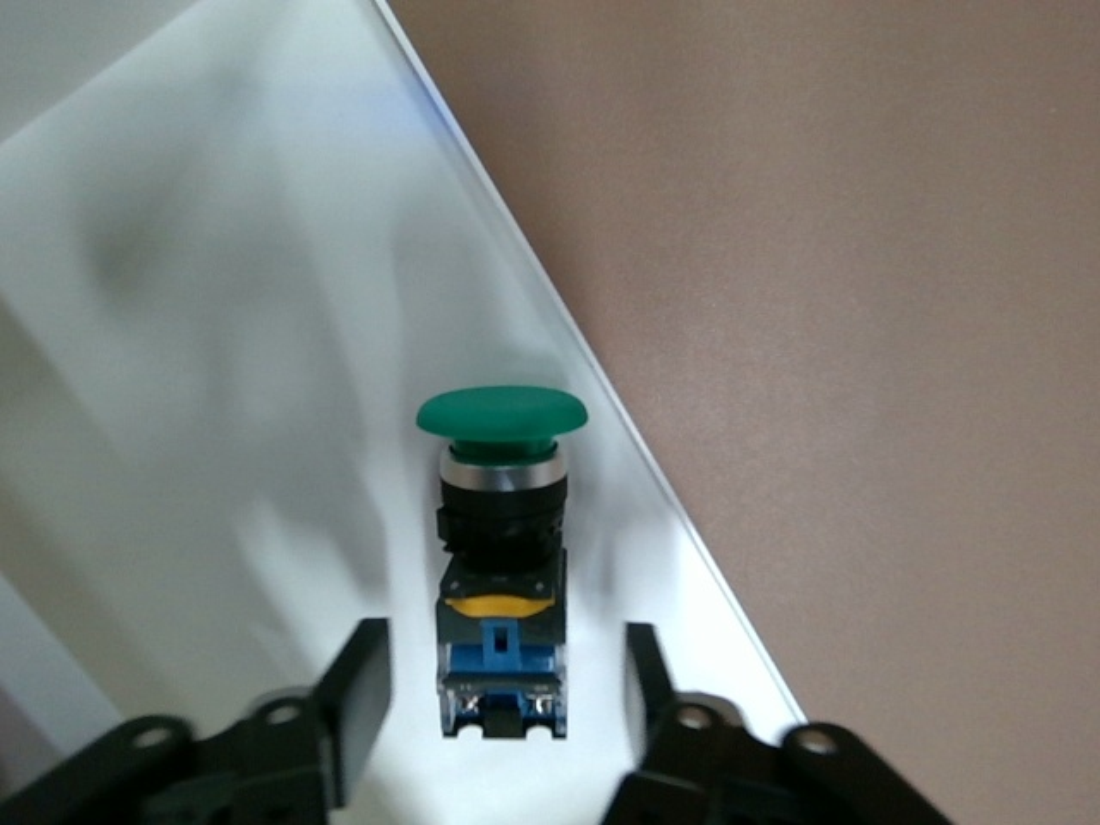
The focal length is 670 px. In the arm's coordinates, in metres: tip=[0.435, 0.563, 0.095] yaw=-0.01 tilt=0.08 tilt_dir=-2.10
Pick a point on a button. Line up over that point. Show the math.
Button: at (501, 550)
Spot straight below the gripper: (510, 657)
Offset right in the image ≈ -0.002 m
Offset up in the image ≈ 0.026 m
Image right, in the arm's axes = (cos(yaw), sin(yaw)) = (cos(-0.01), sin(-0.01)) = (1.000, -0.010)
Image up, in the arm's axes = (-sin(yaw), cos(yaw)) = (0.010, 1.000)
Move = offset right * image right + offset up * image up = -0.002 * (1.000, -0.010) + 0.026 * (0.010, 1.000) = (-0.002, 0.026) m
Target = tip + move = (0.435, 0.563) + (-0.002, 0.026) = (0.433, 0.589) m
Length of the move = sqrt((-0.002)^2 + 0.026^2) = 0.026 m
Lined up before moving (within 0.02 m)? 0.026 >= 0.02, so no
